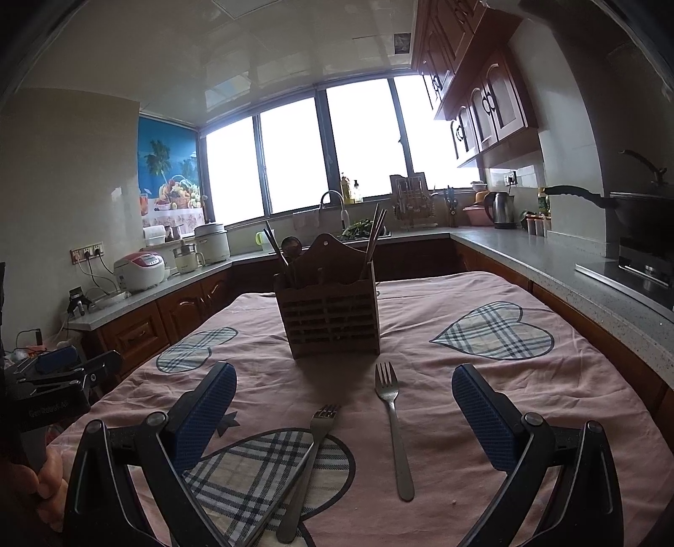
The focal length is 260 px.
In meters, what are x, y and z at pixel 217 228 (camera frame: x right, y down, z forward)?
(-0.941, -0.458, 1.766)

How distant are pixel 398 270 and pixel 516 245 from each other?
0.785 metres

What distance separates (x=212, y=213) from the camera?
2399 millimetres

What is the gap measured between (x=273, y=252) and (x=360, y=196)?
855 millimetres

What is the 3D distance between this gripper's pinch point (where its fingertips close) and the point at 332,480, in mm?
138

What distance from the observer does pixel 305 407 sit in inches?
11.15

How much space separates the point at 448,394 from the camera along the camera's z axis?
10.26 inches

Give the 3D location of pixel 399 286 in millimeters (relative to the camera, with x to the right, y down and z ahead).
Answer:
(155, -7, 695)

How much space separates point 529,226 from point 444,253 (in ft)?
1.777

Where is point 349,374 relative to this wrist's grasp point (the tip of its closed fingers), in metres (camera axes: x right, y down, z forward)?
(0.009, 0.080, 0.212)

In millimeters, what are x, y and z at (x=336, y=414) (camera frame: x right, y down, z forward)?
(-7, 139, 262)

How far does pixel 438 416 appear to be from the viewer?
0.227m

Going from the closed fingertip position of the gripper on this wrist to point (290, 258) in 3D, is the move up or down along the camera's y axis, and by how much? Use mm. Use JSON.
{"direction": "up", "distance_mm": 86}

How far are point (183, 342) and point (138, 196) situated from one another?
163.6cm

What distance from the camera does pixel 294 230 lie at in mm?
2108

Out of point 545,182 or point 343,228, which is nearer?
point 545,182

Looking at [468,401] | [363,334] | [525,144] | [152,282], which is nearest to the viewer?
[468,401]

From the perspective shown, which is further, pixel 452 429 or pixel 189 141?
pixel 189 141

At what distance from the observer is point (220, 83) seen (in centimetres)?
144.2

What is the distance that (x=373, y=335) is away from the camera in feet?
1.248

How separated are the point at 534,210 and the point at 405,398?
1.448 meters

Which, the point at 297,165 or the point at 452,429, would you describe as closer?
the point at 452,429

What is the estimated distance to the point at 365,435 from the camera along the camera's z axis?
0.226m

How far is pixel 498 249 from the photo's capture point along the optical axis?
72.7cm

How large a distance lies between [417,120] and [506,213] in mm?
1235

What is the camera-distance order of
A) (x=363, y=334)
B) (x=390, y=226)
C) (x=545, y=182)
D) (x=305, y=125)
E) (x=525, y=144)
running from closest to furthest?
(x=363, y=334) < (x=525, y=144) < (x=545, y=182) < (x=390, y=226) < (x=305, y=125)

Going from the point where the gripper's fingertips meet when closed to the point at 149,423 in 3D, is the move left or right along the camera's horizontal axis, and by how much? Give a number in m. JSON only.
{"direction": "left", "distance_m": 0.065}
